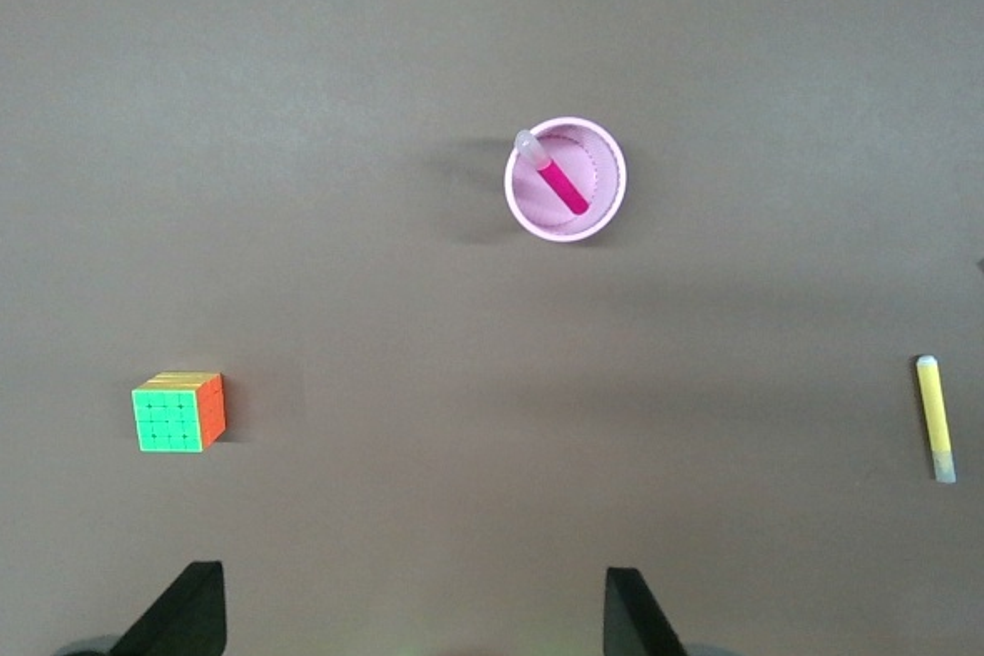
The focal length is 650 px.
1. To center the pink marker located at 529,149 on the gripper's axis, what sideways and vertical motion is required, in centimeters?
right by 6.3 centimeters, up by 18.6 centimeters
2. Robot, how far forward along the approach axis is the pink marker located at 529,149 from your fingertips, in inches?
12.3 inches
